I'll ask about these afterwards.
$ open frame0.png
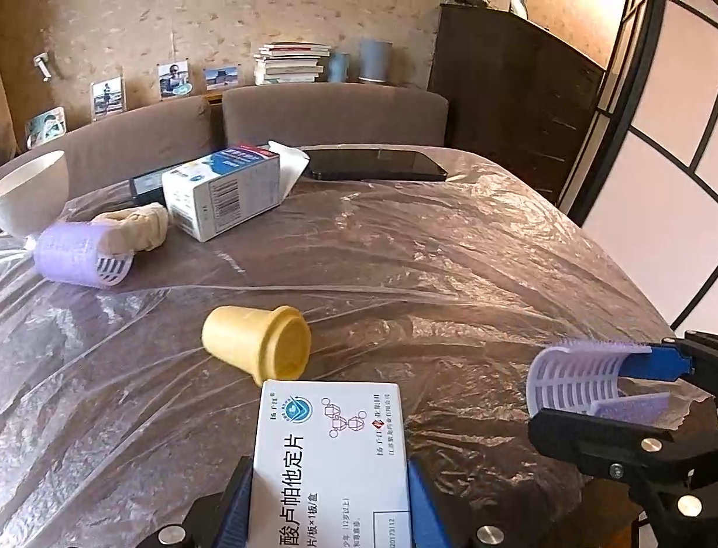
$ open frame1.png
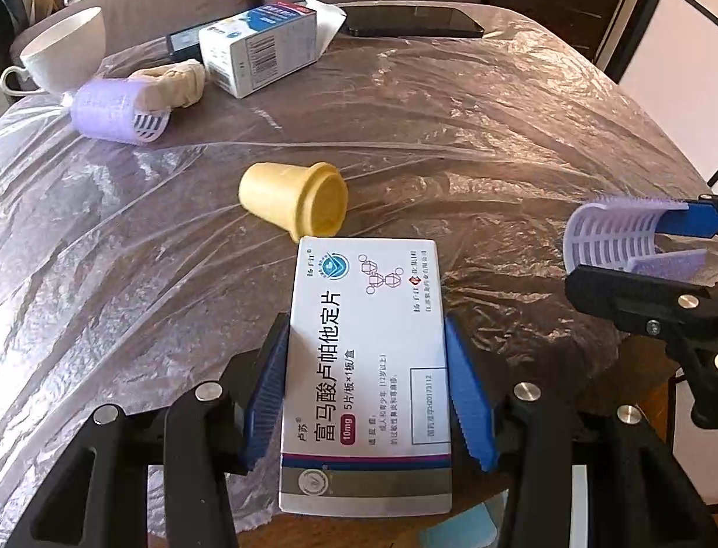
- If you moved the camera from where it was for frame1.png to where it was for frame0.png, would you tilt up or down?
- up
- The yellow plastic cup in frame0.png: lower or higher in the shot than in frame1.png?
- lower
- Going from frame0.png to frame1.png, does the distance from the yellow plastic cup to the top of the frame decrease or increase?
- decrease
